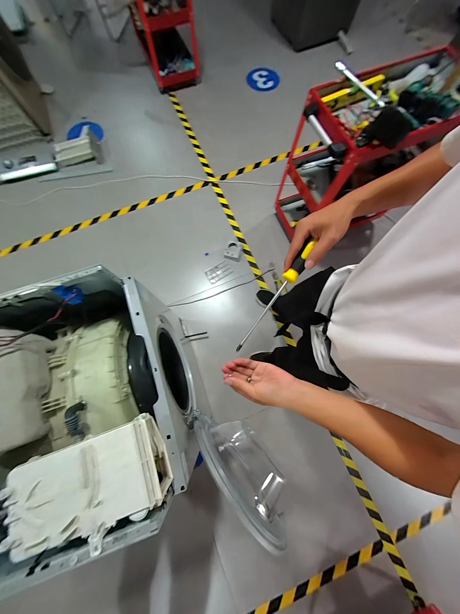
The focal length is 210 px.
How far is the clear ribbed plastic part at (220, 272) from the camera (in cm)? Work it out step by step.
Endpoints: (207, 279), (230, 266)
Actual size ≈ 17.5 cm
Size in pixels = √((230 − 207)² + (279 − 266)²) = 26 px
Distance from the camera = focal length × actual size / size in pixels = 210 × 17.5 / 26 = 141.3 cm
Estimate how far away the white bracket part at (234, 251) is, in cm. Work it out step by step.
Endpoints: (237, 242), (231, 260)
Actual size ≈ 12.8 cm
Size in pixels = √((237 − 231)² + (260 − 242)²) = 19 px
Distance from the camera = focal length × actual size / size in pixels = 210 × 12.8 / 19 = 141.5 cm
